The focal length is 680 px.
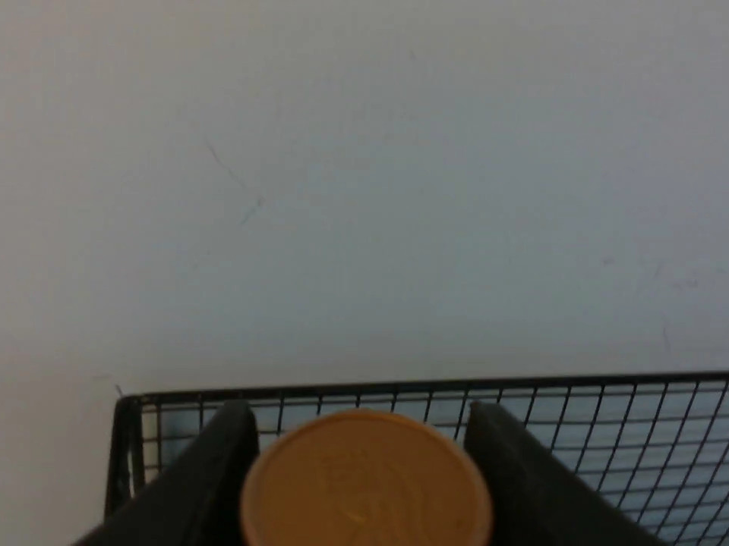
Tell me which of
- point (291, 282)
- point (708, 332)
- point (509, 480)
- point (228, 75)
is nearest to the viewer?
point (509, 480)

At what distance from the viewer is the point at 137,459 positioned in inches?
8.69

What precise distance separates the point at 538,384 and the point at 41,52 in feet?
0.632

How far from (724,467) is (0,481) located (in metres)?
0.303

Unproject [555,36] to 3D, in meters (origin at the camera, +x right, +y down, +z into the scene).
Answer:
(0.054, -0.067, 0.195)

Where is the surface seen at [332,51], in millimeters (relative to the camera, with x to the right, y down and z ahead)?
(-8, -60, 185)

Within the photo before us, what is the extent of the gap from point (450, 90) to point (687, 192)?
0.304ft

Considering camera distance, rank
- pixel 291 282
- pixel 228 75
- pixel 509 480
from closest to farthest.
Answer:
pixel 509 480, pixel 228 75, pixel 291 282

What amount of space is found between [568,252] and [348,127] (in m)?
0.089

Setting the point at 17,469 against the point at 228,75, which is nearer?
the point at 228,75

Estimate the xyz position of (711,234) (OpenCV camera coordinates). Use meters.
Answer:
(0.121, -0.013, 0.243)

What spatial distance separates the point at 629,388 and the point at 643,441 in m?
0.033

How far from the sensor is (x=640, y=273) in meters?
0.245

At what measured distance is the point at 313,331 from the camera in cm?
23.1

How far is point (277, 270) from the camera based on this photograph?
21.6cm

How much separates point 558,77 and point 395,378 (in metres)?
0.115

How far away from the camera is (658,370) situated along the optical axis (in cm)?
27.4

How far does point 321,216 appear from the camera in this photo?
209 millimetres

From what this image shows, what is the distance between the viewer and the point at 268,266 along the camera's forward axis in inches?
8.45

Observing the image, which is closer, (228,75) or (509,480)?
(509,480)

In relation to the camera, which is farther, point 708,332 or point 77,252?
point 708,332

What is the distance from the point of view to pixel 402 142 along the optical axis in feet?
0.664

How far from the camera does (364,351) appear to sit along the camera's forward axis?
240 millimetres
